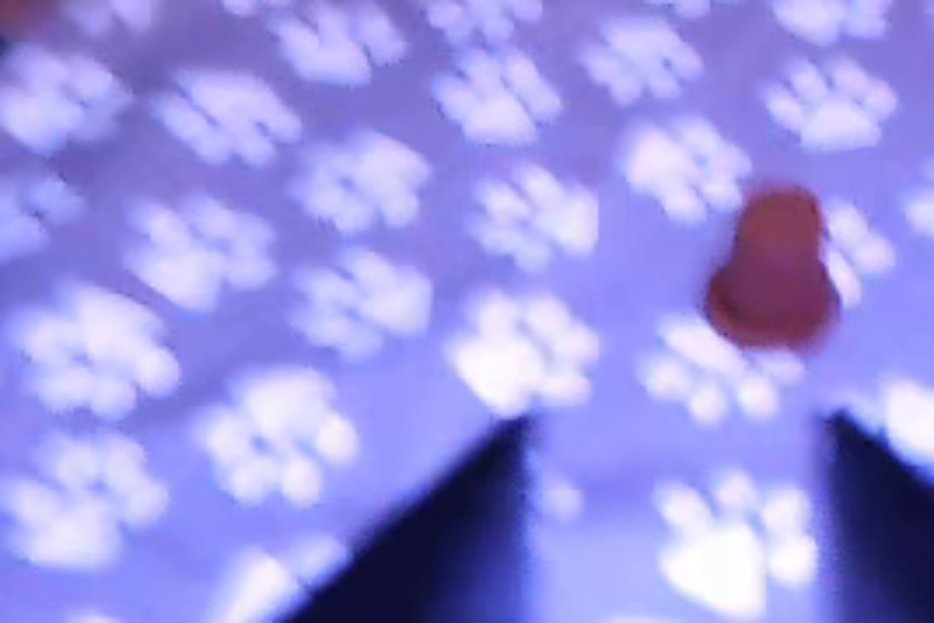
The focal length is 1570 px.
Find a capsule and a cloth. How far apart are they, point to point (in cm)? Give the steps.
Capsule: pixel (771, 260), depth ≈ 34.1 cm
Cloth: pixel (351, 166), depth ≈ 40.9 cm
Gap in the image plane ≈ 10.4 cm
Depth gap = 40.9 - 34.1 = 6.8 cm
Straight-line distance = √(gap in the image plane² + depth gap²) = √(10.4² + 6.8²) = 12.4 cm
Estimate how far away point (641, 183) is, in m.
0.400
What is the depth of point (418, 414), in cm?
34.9
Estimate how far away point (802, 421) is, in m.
0.343
